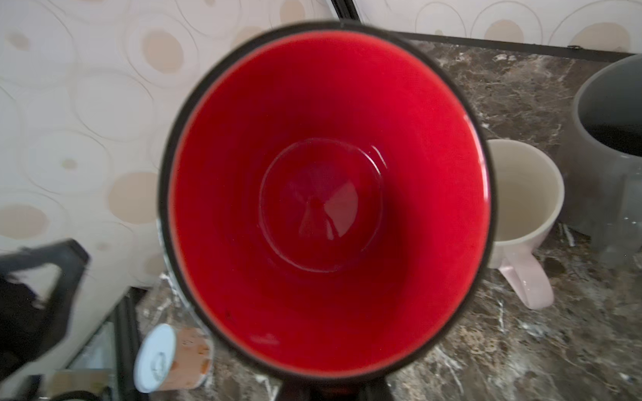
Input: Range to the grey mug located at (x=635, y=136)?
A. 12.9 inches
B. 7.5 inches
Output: B
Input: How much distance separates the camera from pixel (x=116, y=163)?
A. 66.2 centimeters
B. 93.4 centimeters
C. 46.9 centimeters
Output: C
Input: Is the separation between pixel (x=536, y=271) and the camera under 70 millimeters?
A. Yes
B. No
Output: B
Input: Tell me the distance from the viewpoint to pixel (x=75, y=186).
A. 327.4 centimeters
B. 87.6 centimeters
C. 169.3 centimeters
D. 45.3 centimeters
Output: D
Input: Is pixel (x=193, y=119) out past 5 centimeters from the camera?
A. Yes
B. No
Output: A
